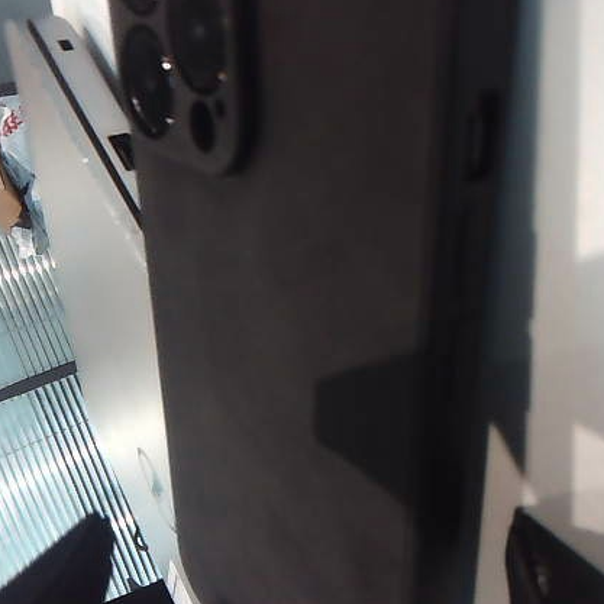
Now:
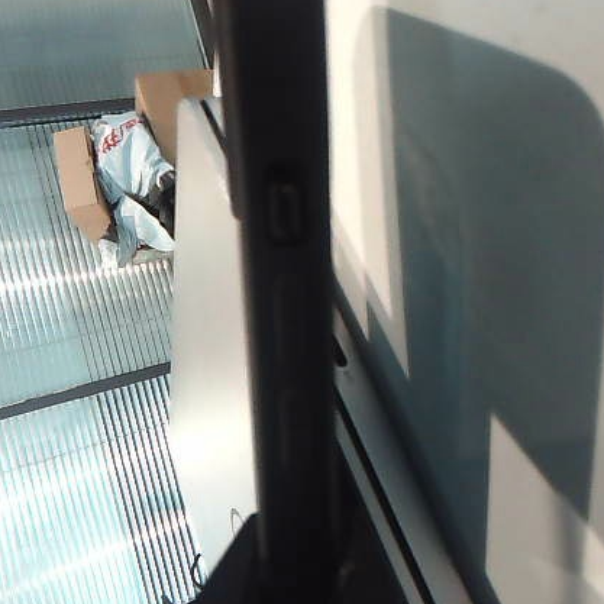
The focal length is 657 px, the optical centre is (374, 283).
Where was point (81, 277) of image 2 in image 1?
[3, 273]
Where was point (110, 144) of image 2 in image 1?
[11, 126]
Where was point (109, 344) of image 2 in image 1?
[41, 337]
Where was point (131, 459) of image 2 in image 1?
[80, 451]
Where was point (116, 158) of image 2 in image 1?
[19, 140]
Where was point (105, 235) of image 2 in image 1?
[17, 222]
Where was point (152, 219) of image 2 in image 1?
hidden
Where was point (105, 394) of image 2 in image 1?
[43, 389]
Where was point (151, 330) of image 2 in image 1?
hidden
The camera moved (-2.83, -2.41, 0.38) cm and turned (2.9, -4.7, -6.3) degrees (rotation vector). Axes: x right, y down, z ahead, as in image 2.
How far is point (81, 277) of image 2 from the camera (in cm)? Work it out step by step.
In image 1: (3, 273)
Lens distortion: small
Corrected for the turn = (3, 273) rotated by (-2.9, 4.7, 6.3) degrees = (73, 270)
Shift in x = 73 − 81 = -8 px, too small to triangulate
Estimated depth ≈ 218.5 cm
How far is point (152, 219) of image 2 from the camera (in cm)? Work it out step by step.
In image 1: hidden, so can't triangulate
Estimated depth ≈ 196.3 cm
